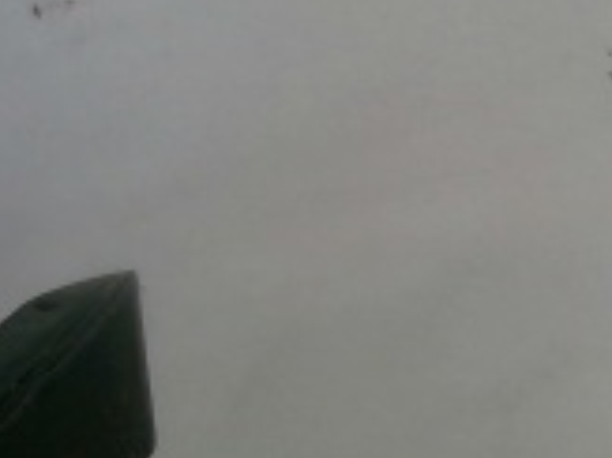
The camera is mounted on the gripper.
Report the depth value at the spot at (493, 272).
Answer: around 20.8 centimetres
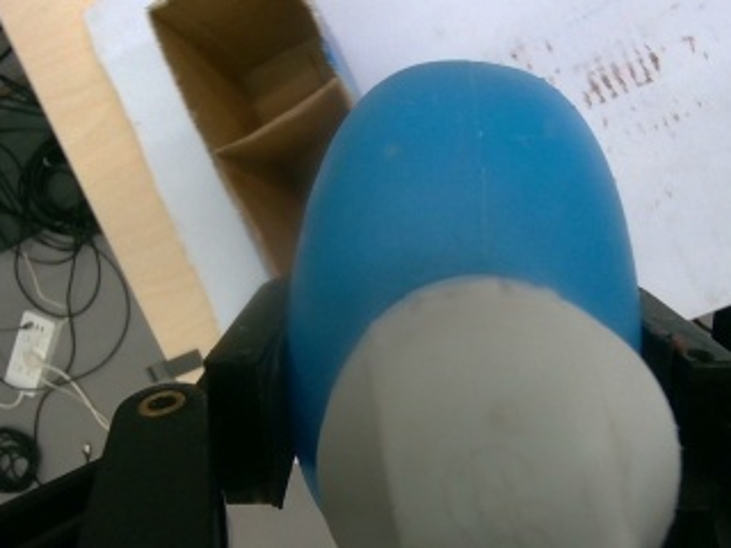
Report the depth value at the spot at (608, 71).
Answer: around 43.6 centimetres
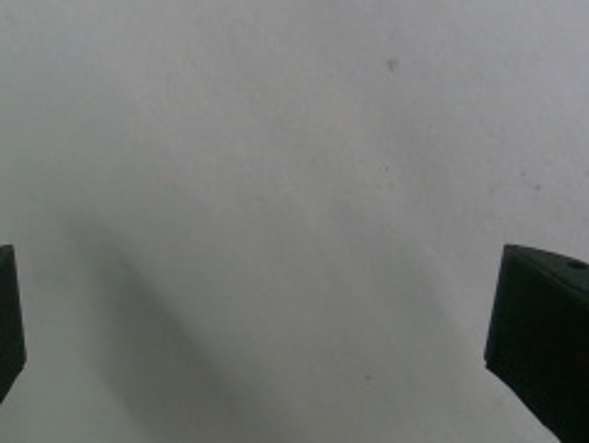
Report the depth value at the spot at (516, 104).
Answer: around 13.0 centimetres
